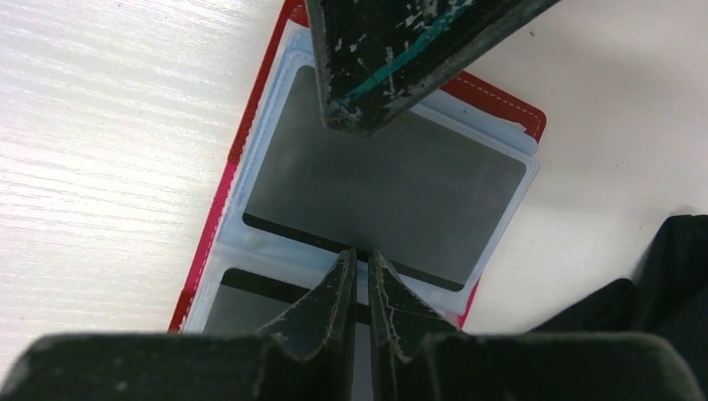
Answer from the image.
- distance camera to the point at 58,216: 13.2cm
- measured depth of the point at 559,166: 17.2cm
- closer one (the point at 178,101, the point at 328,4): The point at 328,4
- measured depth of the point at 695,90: 18.4cm
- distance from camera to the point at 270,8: 13.8cm
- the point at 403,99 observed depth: 8.6cm
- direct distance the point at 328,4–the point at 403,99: 2.2cm
